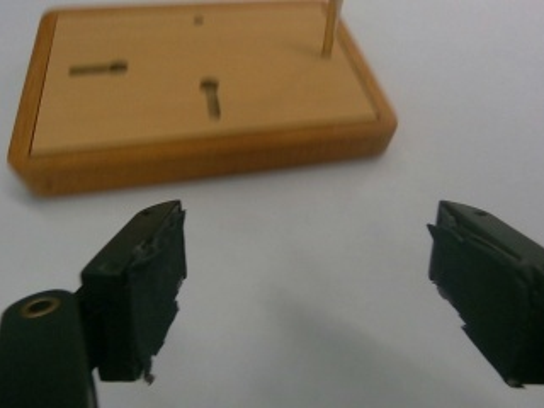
Q: Judge whether pixel (306, 220) lies more than 68 millimeters away from the camera.
A: yes
Q: Of pixel (133, 213) and pixel (14, 70), which one is farther from the camera? Answer in a sentence.
A: Pixel (14, 70) sits farther back.
Q: Compute the depth of pixel (34, 141) in camera coordinates. [mm] Answer in a sentence.
A: Pixel (34, 141) sits about 154 millimeters away.
